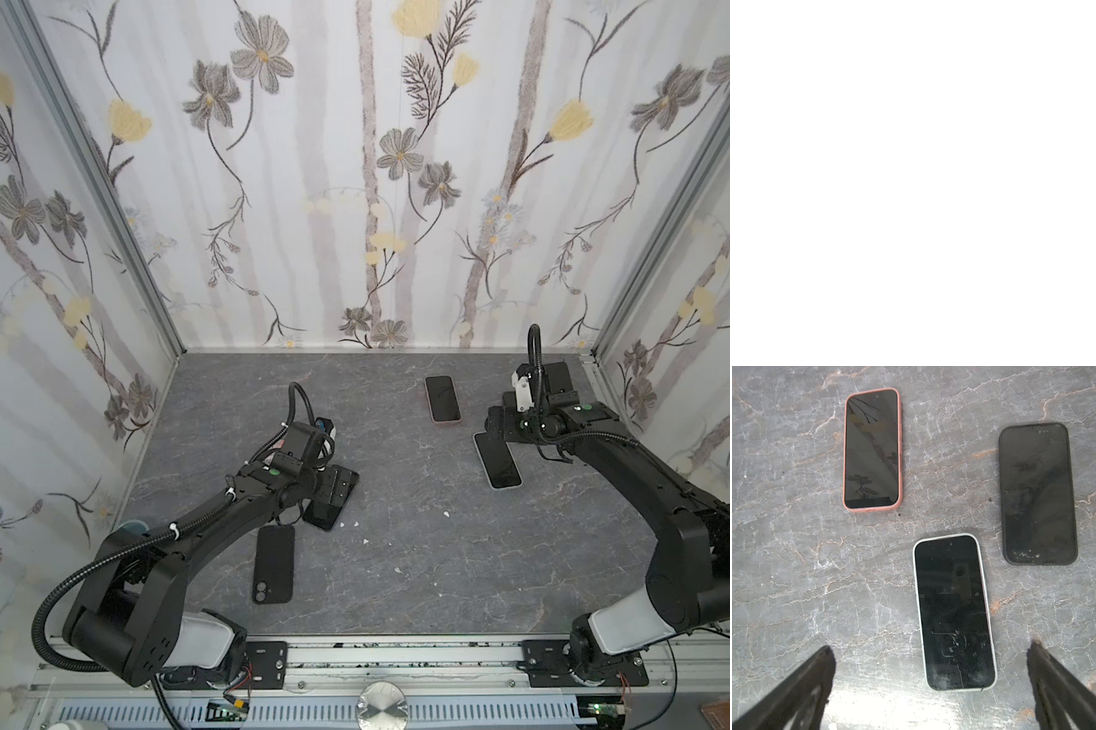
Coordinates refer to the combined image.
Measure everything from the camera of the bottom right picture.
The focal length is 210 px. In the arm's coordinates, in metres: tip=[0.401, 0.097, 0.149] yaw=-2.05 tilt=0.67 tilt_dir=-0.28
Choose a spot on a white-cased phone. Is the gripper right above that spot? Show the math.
White-cased phone: pixel (955, 612)
Going straight down, the gripper lands at: (945, 614)
Offset right in the image ≈ 0.011 m
Offset up in the image ≈ 0.002 m
Image right, in the arm's axes = (cos(yaw), sin(yaw)) = (cos(-2.05), sin(-2.05)) = (-0.461, -0.887)
Image up, in the arm's axes = (-sin(yaw), cos(yaw)) = (0.887, -0.461)
Move = offset right × image right + offset up × image up = 0.011 × (-0.461, -0.887) + 0.002 × (0.887, -0.461) = (-0.003, -0.011) m
Target = tip + move = (0.401, 0.097) + (-0.003, -0.011) = (0.398, 0.086) m
Length of the move = √((-0.003)² + (-0.011)²) = 0.011 m
Lined up (within 0.02 m)? 0.011 < 0.02, so yes
